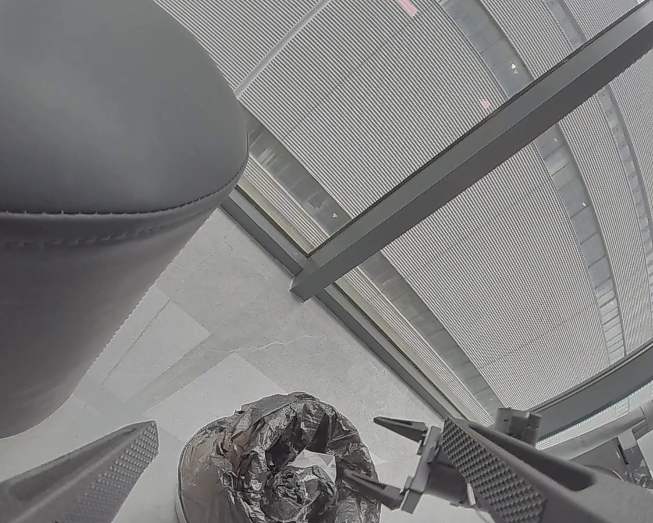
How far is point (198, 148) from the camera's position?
0.129 meters

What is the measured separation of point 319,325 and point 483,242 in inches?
24.06

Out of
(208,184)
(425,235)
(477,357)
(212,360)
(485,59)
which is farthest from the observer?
(477,357)

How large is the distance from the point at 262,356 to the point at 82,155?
0.664 metres

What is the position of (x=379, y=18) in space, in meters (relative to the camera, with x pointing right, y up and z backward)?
(0.153, 0.644, -0.671)

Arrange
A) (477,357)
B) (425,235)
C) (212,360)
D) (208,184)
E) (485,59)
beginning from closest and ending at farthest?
1. (208,184)
2. (212,360)
3. (485,59)
4. (425,235)
5. (477,357)

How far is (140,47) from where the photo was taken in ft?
0.421

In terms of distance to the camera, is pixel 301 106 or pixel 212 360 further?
pixel 301 106

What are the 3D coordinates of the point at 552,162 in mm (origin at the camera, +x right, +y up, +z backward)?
(687, 302, -776)

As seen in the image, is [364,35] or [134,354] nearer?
[134,354]

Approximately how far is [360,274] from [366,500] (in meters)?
0.801

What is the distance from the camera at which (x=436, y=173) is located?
2.509ft

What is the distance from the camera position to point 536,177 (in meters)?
0.820

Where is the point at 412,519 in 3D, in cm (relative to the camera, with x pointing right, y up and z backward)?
(27.9, -76.8, -71.3)

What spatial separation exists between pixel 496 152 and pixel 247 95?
707mm

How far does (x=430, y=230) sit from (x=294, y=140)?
516mm

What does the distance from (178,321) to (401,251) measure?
0.731 metres

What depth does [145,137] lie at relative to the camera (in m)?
0.098

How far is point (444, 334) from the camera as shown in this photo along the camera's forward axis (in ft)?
3.853

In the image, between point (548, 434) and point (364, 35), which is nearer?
point (364, 35)

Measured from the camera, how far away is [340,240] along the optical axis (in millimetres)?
911

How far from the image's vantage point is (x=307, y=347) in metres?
0.825

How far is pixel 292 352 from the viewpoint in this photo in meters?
0.768
